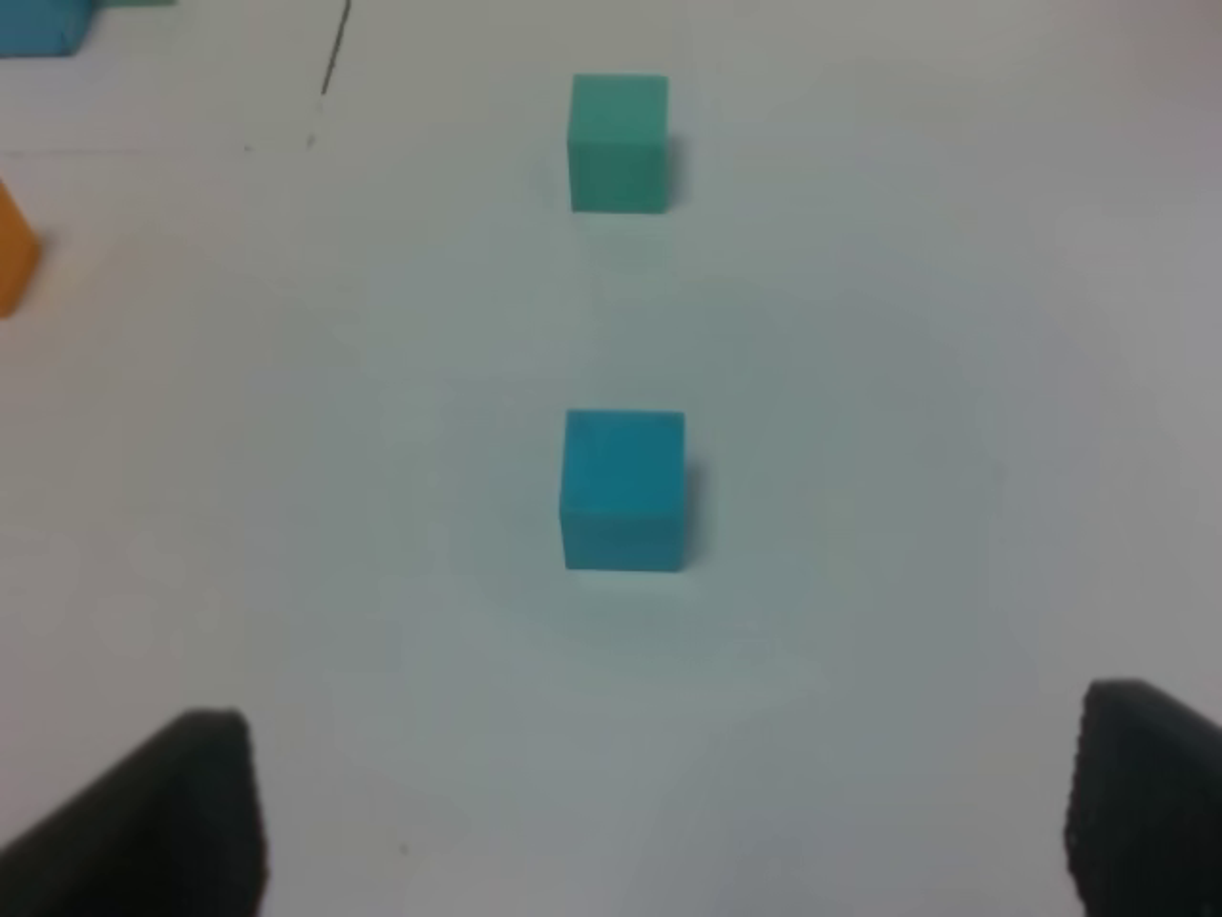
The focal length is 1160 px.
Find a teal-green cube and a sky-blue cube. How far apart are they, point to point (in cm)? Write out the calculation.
Teal-green cube: at (621, 140), depth ~ 47.5 cm
Sky-blue cube: at (625, 490), depth ~ 37.5 cm
Offset in the image plane ~ 14.0 cm
Depth offset = 47.5 - 37.5 = 10.0 cm
Distance = sqrt(offset in the image plane**2 + depth offset**2) = sqrt(14.0**2 + 10.0**2) = 17.2 cm
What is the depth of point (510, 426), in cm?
44.0
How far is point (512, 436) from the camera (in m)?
0.437
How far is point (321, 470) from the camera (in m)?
0.428
